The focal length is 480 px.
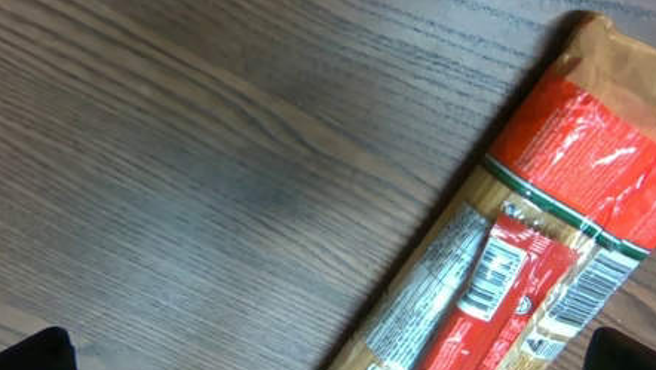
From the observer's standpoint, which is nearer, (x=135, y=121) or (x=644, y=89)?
(x=644, y=89)

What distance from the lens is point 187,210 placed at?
0.226 m

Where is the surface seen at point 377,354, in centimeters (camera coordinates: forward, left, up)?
(22.0, -2.3, -7.7)

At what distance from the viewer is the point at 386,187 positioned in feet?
0.729

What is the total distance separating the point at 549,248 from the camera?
19.0cm

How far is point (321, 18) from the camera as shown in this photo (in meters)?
0.197

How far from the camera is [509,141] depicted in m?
0.193

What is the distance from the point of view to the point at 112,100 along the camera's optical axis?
0.208m

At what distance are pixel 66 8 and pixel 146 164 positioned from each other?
0.071 metres

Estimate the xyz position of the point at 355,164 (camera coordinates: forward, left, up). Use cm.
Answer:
(21.8, -1.2, 0.9)

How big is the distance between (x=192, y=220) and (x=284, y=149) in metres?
0.057

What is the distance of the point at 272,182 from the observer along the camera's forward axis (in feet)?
0.724

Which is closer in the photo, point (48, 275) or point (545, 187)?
point (545, 187)

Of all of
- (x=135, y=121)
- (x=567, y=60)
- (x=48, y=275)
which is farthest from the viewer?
(x=48, y=275)

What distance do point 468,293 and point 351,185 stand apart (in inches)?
2.71

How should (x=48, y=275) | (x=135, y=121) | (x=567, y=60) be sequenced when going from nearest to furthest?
(x=567, y=60) → (x=135, y=121) → (x=48, y=275)

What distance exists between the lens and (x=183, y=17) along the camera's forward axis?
19.6 centimetres

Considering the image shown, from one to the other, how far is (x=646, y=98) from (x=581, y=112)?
0.095ft

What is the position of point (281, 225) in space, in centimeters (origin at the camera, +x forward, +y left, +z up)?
(22.8, 2.2, -1.9)

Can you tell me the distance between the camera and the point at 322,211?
0.226 metres

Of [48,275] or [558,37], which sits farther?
[48,275]

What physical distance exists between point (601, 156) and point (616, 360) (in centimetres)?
12.0
